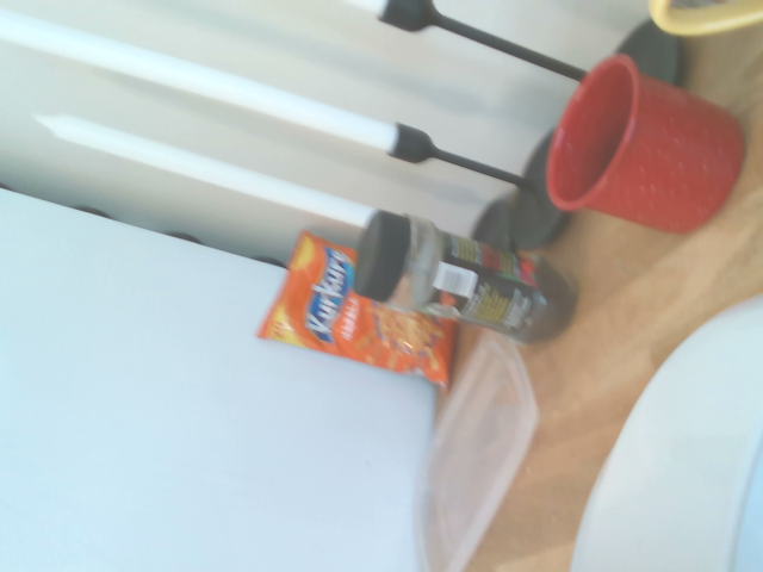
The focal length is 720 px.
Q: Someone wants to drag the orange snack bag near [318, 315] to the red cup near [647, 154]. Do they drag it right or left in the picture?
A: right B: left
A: A
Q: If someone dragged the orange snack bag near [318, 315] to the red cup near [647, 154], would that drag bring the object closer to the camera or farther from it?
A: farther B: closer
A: B
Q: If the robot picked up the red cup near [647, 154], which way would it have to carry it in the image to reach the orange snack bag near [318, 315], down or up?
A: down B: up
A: A
